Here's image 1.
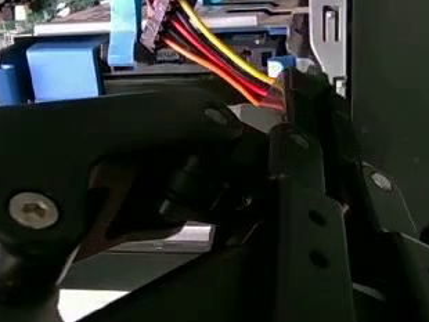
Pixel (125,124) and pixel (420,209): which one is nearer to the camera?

pixel (125,124)

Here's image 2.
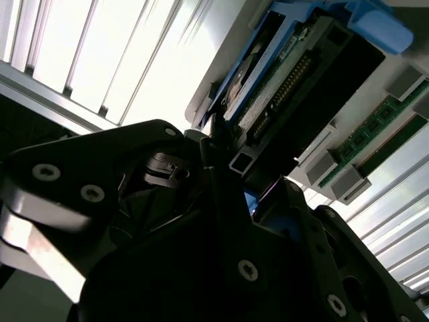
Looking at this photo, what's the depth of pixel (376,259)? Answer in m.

0.105 metres

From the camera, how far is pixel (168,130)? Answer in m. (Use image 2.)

0.113 metres

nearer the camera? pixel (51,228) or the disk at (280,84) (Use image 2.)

pixel (51,228)

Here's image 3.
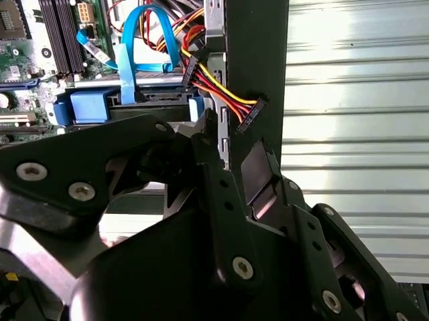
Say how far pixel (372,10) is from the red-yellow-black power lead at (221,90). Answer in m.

0.241 metres

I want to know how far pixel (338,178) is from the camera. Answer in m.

0.375 metres

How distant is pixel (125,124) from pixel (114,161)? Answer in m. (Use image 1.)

0.008 metres

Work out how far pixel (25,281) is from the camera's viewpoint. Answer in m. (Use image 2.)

1.532 metres

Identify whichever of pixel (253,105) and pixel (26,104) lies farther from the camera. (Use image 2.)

pixel (26,104)

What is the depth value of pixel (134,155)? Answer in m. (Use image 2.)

0.092 metres

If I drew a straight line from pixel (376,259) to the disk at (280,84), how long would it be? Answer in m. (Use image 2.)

0.080 metres

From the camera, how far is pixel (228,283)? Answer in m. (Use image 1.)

0.084 metres

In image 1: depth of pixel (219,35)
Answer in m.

0.206 metres

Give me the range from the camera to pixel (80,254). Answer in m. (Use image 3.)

0.063 metres

